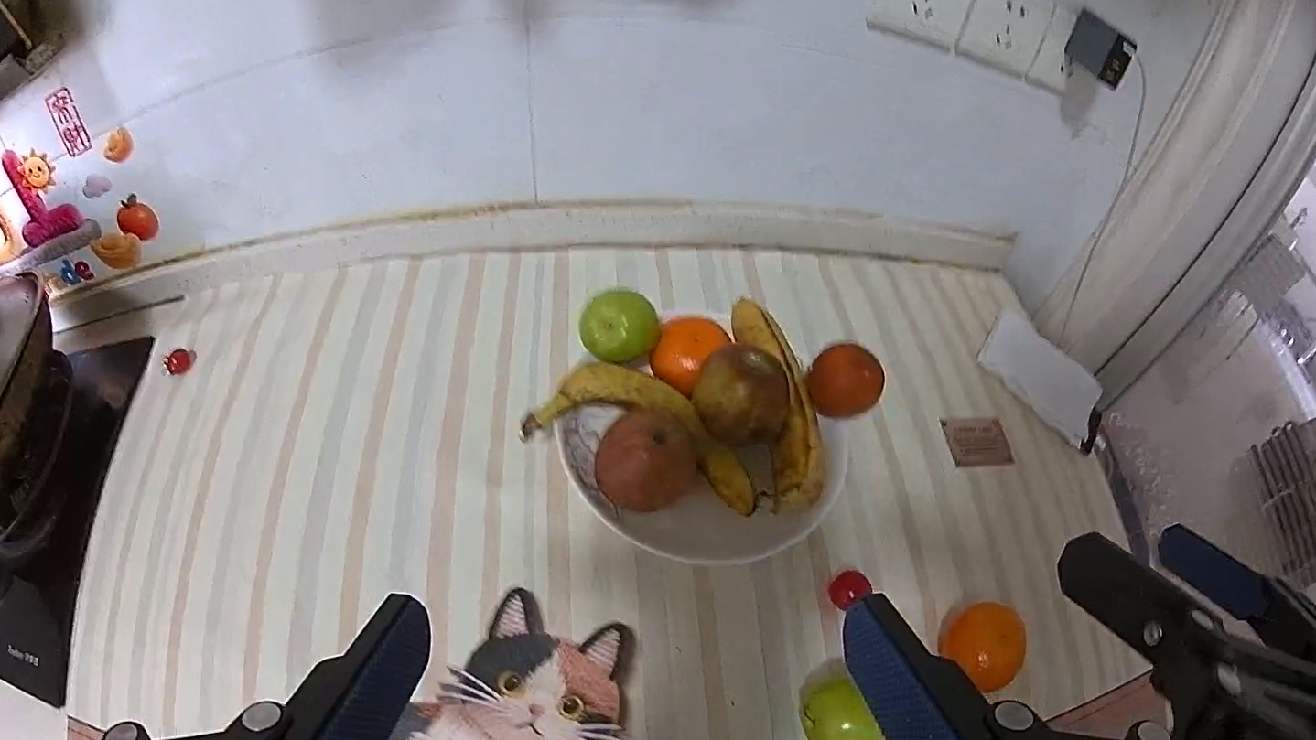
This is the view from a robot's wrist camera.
To narrow the gap between the green fruit at pixel (617, 325) and the orange at pixel (983, 639) by nudging only the orange at pixel (983, 639), which side of the orange at pixel (983, 639) do you touch, right or left, in the camera's view?
Answer:
right
Suppose a robot labels objects in order along a horizontal pass, and the orange at pixel (983, 639) gets a later label than the green fruit at pixel (617, 325). Did it start at the right or left?
Answer:
left
If y increases upward from the bottom of the image, is the y of the orange at pixel (983, 639) minus the y of the yellow banana at pixel (596, 383) positive or negative?
Answer:
negative
If the picture were flipped upside down, would the orange at pixel (983, 639) be above the yellow banana at pixel (596, 383)?
Answer:
yes
